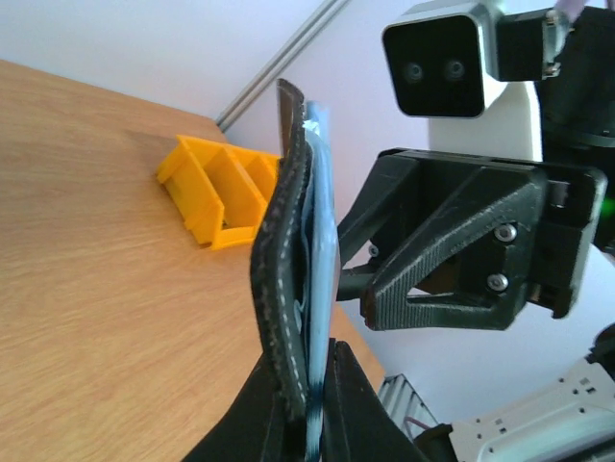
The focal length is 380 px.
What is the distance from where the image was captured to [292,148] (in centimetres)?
8.6

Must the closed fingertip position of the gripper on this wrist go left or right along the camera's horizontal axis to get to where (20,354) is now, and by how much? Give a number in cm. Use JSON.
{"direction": "left", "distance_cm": 23.7}

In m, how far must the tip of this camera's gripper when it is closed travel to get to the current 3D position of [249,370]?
0.434

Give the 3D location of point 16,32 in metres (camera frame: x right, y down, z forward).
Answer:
(-0.375, -0.255, 0.487)

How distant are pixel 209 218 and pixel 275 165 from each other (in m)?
0.325

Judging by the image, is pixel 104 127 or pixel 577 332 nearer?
pixel 104 127

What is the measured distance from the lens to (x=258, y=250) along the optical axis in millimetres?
64

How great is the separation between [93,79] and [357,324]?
68.9 centimetres

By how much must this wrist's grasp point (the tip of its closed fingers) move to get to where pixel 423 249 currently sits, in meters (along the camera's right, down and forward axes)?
(0.040, -0.026, 0.032)

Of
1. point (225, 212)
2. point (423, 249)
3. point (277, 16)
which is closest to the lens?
point (423, 249)

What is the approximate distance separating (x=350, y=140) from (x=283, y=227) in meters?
0.791

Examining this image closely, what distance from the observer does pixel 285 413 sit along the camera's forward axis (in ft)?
0.214

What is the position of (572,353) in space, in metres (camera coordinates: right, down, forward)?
(0.499, 0.234, 0.694)

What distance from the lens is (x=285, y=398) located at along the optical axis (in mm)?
66

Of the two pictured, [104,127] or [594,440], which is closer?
[594,440]

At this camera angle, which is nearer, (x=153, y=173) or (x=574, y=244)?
(x=574, y=244)

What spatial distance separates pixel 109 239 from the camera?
45.3 centimetres

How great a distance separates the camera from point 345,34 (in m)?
0.801

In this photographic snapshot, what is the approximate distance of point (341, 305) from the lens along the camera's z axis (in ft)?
2.743

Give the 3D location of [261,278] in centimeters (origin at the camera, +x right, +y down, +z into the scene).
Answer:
(-0.7, 0.8, 6.2)

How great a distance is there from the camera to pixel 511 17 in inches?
5.16

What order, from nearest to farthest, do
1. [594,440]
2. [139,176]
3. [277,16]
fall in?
[594,440]
[139,176]
[277,16]

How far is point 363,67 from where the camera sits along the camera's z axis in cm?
79.5

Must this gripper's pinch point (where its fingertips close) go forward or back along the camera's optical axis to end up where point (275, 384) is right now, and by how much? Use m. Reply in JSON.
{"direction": "back", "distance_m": 0.028}

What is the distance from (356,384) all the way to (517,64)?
13.2 centimetres

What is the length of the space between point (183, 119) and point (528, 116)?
0.744m

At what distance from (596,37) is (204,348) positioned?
0.453 metres
